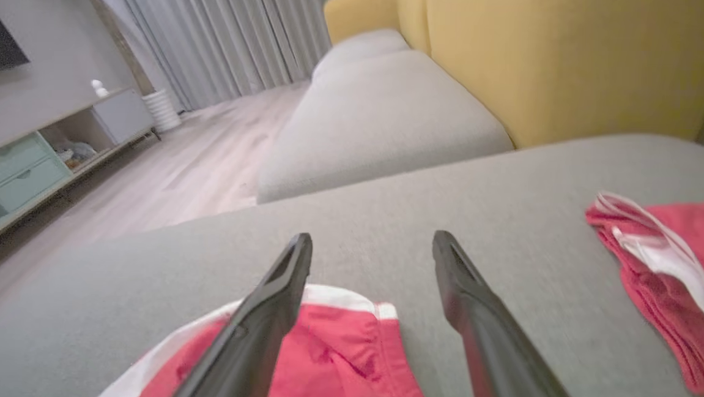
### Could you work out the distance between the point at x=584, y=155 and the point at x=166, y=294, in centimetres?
Somewhere around 55.2 cm.

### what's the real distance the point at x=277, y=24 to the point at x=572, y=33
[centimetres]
I get 349.2 cm.

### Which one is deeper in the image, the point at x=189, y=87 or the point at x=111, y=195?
It would be the point at x=189, y=87.

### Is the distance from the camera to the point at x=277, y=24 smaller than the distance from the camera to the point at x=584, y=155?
No.

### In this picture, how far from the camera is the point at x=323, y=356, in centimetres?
19.9 cm or so.

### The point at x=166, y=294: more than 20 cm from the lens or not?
Yes.

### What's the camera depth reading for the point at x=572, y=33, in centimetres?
Its depth is about 44.0 cm.

